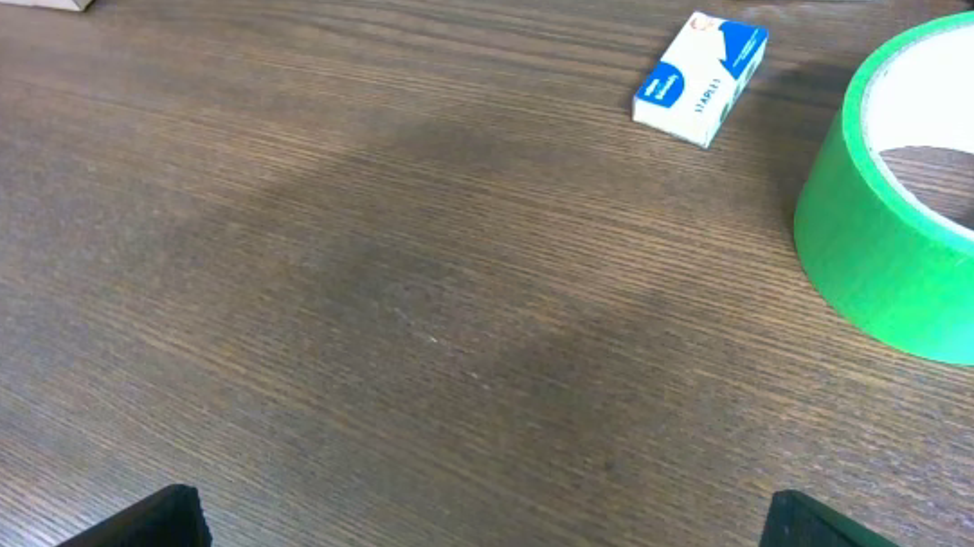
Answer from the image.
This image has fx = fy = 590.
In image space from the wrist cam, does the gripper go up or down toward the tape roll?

Up

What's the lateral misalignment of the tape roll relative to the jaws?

12.0 cm to the right

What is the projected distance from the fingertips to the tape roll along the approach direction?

About 6.5 cm

